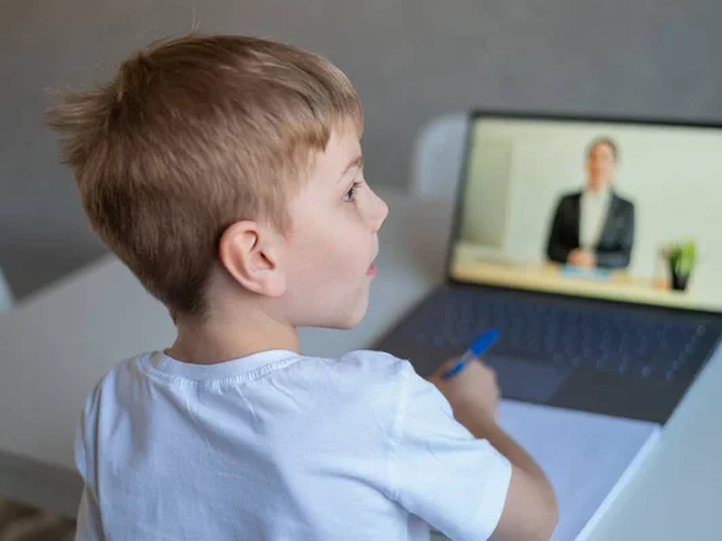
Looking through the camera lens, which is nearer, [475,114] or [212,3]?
[475,114]

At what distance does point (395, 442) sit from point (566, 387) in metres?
0.41

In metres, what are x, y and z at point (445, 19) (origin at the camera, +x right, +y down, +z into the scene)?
(0.21, -0.64, 2.59)

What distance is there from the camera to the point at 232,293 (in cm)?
77

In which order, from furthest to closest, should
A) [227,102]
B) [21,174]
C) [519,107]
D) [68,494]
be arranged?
[21,174]
[519,107]
[68,494]
[227,102]

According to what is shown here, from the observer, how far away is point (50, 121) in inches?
32.0

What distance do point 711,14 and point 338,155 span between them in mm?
1829

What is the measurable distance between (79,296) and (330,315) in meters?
0.71

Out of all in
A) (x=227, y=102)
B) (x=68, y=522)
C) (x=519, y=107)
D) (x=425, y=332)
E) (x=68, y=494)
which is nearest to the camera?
(x=227, y=102)

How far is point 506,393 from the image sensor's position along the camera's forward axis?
3.51ft

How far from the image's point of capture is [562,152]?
1.35 m

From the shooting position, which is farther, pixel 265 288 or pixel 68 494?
pixel 68 494

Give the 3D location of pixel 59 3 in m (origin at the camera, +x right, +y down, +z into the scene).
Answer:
(-0.88, -0.78, 2.99)

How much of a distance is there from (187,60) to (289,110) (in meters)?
0.09

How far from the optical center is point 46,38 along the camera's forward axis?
3046 millimetres

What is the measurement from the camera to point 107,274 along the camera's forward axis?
58.8 inches

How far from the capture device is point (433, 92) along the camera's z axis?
268 centimetres

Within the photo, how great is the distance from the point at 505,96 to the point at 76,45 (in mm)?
1294

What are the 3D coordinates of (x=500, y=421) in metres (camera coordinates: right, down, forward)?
(0.14, 0.15, 1.01)

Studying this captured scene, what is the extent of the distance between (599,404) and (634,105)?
5.22ft

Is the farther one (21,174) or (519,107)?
(21,174)

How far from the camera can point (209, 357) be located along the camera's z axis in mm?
781

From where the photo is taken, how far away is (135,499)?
0.79 metres
